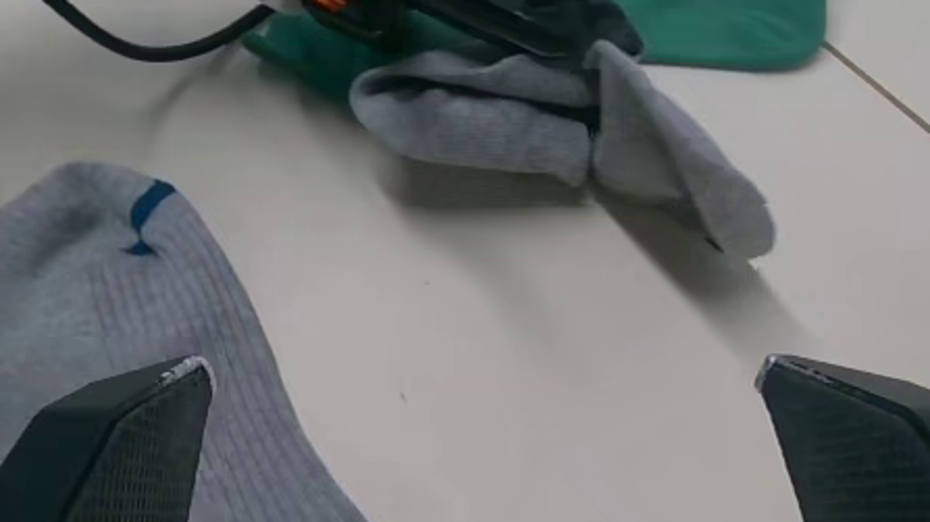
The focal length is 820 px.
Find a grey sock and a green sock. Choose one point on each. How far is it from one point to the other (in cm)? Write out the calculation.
Grey sock: at (514, 115), depth ≈ 24.7 cm
Green sock: at (708, 7), depth ≈ 33.1 cm
Gap in the image plane ≈ 11.0 cm
Depth gap = 33.1 - 24.7 = 8.4 cm
Total distance = √(gap in the image plane² + depth gap²) = √(11.0² + 8.4²) = 13.8 cm
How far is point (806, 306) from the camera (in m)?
0.232
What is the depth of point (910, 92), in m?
0.301
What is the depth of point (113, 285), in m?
0.233
